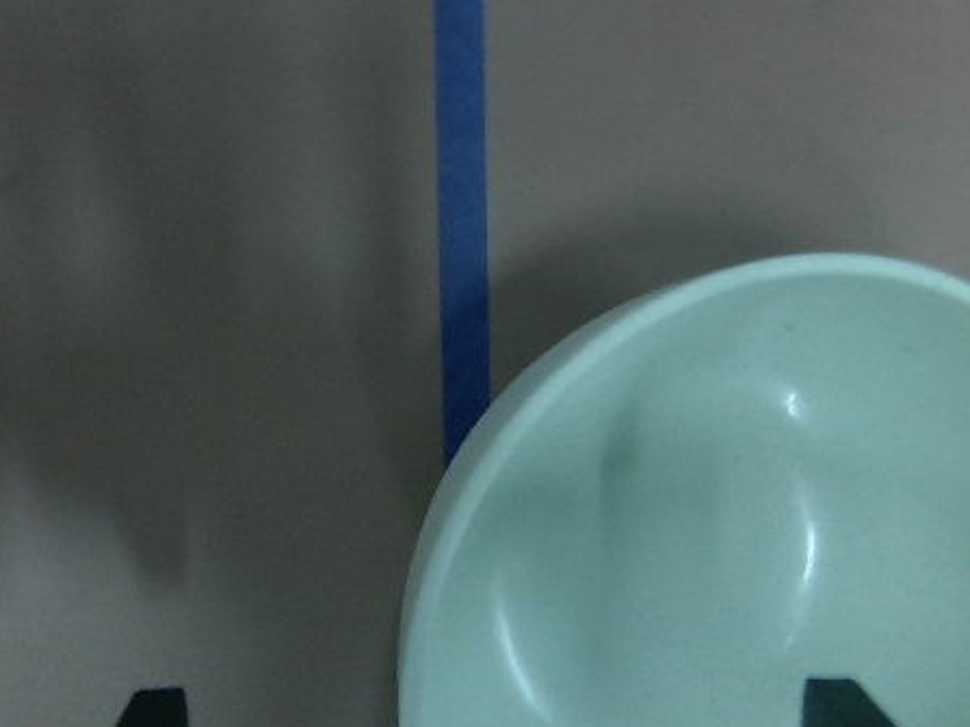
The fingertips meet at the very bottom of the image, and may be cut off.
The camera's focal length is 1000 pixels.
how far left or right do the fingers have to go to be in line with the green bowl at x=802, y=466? 6.7 centimetres to the right
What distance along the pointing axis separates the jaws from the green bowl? about 4.7 centimetres
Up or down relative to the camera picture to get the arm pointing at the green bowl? up
